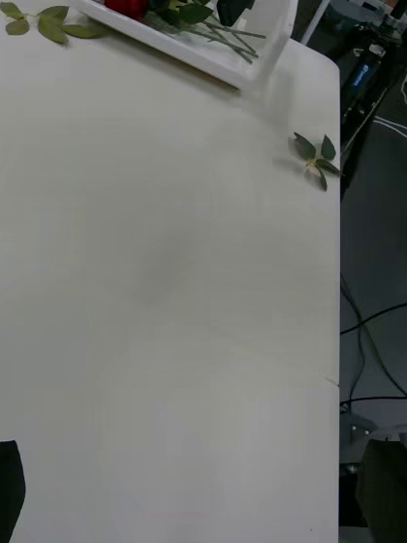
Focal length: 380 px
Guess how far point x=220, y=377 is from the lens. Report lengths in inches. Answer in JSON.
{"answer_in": 13}

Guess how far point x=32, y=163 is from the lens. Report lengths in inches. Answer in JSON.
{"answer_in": 16}

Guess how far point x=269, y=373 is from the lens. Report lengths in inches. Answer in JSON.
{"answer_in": 14}

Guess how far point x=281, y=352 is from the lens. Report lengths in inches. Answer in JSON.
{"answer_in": 15}

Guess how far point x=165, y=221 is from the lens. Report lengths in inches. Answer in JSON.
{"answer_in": 17}

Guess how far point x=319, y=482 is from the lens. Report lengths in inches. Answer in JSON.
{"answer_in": 13}

